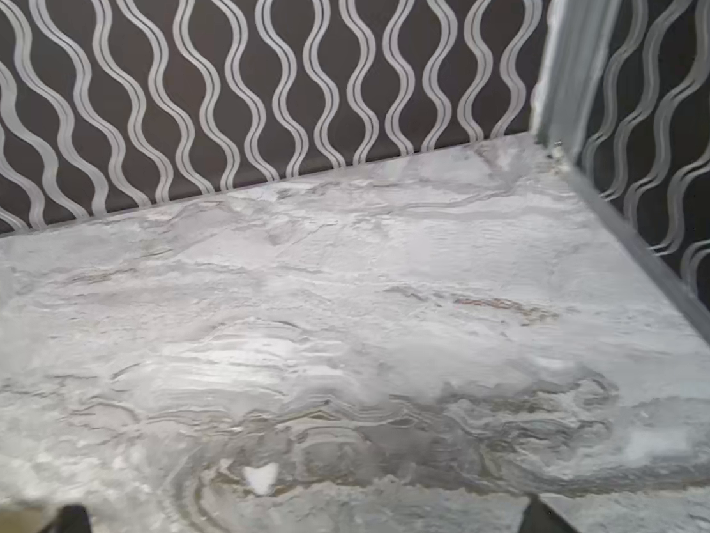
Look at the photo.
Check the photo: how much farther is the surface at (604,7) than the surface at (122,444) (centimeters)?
16.1
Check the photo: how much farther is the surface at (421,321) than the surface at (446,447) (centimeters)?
6.8
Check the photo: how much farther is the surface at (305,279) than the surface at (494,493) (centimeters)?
12.8
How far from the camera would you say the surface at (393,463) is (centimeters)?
25.9
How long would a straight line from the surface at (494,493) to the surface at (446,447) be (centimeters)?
3.3
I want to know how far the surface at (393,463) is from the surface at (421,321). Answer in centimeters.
10.5
